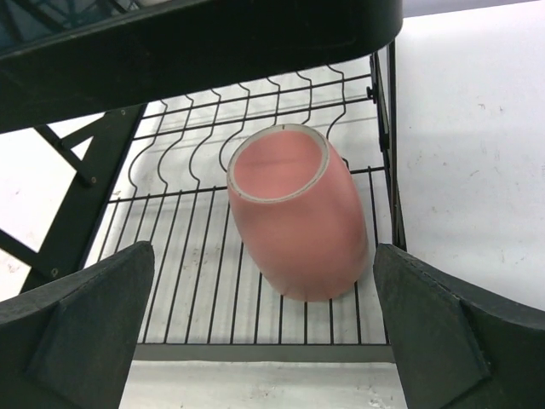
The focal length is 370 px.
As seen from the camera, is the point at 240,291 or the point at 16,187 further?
the point at 16,187

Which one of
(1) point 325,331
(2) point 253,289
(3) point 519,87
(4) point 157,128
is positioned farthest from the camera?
(4) point 157,128

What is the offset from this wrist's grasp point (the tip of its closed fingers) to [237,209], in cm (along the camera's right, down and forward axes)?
(-1.6, -1.5, 5.5)

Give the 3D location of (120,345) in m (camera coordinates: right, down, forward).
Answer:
(-0.047, 0.044, 0.114)

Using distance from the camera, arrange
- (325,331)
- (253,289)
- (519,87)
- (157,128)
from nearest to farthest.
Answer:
(325,331), (253,289), (519,87), (157,128)

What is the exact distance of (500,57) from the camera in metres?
0.38

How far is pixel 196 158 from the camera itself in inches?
16.35

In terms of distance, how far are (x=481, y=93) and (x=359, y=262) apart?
0.24 m

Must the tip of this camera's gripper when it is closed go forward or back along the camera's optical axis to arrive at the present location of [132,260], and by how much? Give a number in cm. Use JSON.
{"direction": "back", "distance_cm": 2.6}

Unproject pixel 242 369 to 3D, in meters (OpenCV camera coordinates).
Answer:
(-0.022, 0.120, 0.268)

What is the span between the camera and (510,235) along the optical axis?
0.27 metres

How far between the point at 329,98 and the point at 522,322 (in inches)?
14.47

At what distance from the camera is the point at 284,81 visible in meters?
0.45

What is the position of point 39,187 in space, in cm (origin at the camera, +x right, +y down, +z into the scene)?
(-29.6, -2.1, 46.6)

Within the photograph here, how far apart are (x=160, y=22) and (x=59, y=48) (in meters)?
0.02

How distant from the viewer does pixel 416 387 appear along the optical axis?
0.11 metres

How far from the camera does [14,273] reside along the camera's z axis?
389mm

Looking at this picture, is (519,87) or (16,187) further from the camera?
(16,187)

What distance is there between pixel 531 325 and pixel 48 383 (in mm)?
96

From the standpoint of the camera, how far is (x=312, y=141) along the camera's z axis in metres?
0.20

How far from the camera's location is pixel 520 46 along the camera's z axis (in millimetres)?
379

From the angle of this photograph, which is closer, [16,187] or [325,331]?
[325,331]

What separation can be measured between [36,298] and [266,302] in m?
0.22

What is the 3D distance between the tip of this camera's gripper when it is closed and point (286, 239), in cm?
5.1

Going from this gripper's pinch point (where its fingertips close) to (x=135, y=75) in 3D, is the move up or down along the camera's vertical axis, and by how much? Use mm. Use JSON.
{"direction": "up", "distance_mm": 45}

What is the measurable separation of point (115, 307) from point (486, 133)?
1.109 ft

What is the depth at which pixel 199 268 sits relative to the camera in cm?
32.8
